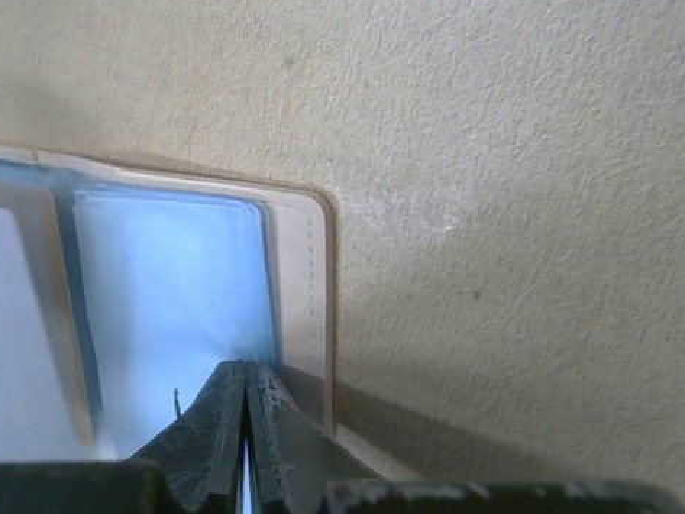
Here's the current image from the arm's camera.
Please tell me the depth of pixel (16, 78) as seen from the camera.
17.1 centimetres
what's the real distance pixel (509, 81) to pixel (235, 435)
6.9 centimetres
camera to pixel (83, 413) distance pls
19.9 centimetres
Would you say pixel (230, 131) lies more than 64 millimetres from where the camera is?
yes
